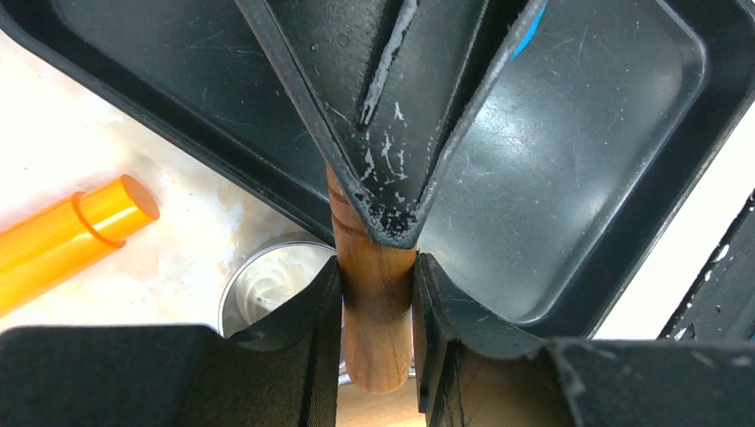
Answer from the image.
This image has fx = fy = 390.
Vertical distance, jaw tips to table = 6.6 cm
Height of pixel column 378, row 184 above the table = 11.5 cm
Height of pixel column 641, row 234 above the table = 1.9 cm
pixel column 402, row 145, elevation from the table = 11.9 cm
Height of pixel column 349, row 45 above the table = 12.9 cm
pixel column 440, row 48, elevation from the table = 12.8 cm
